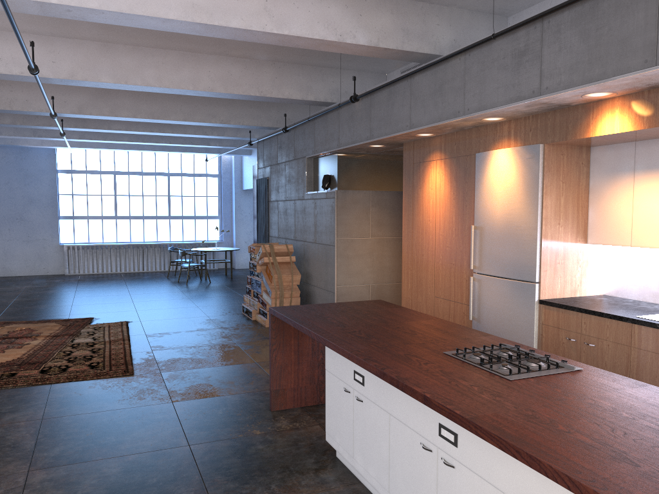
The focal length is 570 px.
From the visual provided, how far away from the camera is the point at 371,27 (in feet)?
18.4

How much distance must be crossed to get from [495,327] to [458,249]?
1059mm

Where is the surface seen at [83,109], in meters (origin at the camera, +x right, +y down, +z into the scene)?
(-4.62, -2.56, 9.73)

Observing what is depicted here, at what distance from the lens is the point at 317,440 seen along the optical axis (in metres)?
4.58

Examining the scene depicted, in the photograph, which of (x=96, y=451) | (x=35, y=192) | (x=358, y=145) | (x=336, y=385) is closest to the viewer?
(x=336, y=385)

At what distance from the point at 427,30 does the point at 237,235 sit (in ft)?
42.7

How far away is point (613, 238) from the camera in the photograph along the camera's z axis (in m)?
5.07

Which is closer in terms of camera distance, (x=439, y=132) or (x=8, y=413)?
(x=8, y=413)

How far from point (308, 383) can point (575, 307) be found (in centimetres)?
248

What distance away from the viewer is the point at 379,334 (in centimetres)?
406

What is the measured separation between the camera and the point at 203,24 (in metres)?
4.99

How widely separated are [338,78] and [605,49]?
529 centimetres

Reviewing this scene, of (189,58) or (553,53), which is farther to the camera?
(189,58)

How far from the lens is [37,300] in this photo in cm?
1170

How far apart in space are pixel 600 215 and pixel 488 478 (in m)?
3.44

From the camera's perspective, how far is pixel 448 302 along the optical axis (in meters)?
6.51

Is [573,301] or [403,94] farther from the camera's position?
[403,94]

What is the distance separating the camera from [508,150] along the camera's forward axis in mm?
5395

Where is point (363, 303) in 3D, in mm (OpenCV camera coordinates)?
(91, 419, 5444)

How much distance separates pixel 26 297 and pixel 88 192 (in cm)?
542

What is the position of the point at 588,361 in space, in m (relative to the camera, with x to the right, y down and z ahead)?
(1.93, 0.84, 4.67)

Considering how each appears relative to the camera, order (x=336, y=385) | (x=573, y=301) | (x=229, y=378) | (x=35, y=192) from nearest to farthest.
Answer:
1. (x=336, y=385)
2. (x=573, y=301)
3. (x=229, y=378)
4. (x=35, y=192)

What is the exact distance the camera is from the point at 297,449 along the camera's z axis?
14.4ft
